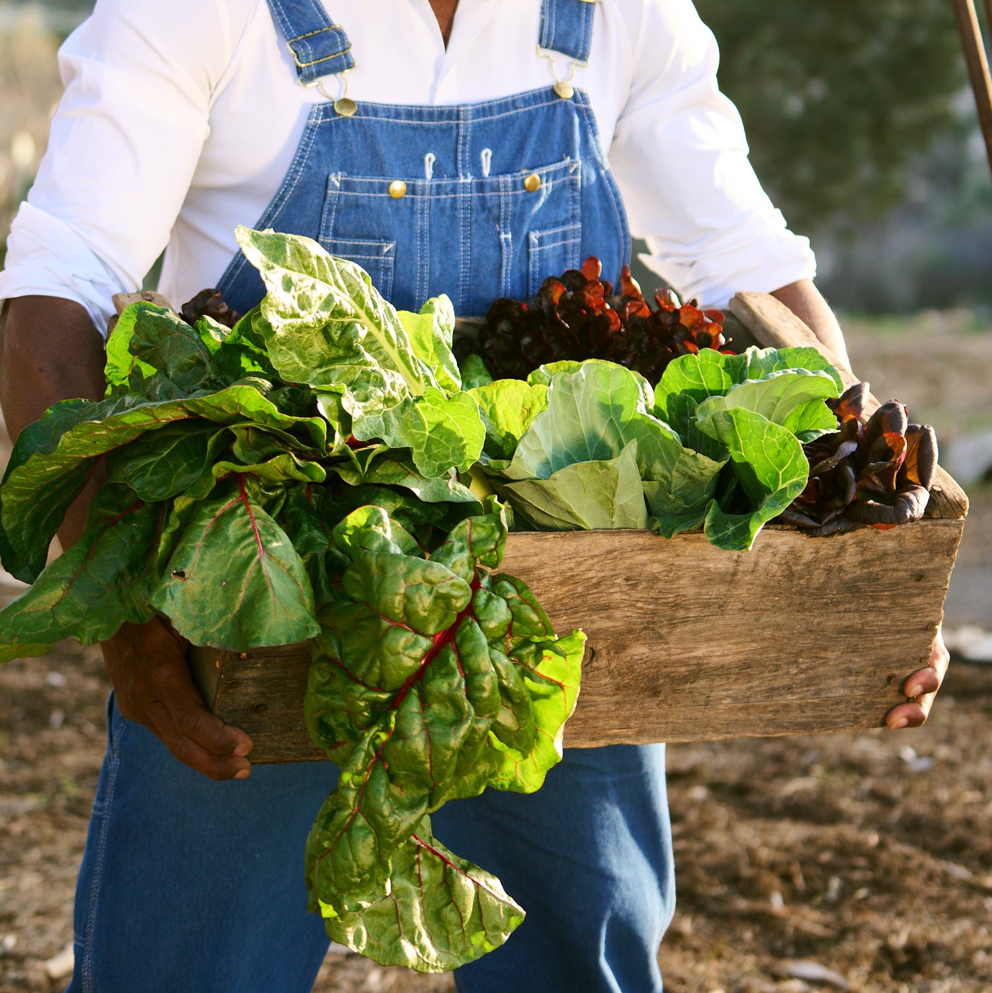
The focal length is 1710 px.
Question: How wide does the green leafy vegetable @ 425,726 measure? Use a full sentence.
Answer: Width-wise, the green leafy vegetable @ 425,726 comes in at 6.1 inches.

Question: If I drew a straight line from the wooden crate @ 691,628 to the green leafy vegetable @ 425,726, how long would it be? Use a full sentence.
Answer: The green leafy vegetable @ 425,726 lies at a distance from the wooden crate @ 691,628 of about 9.0 inches.

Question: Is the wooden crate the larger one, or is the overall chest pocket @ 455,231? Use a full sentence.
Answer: By real-world size, the winner out of the wooden crate and the overall chest pocket @ 455,231 is the wooden crate.

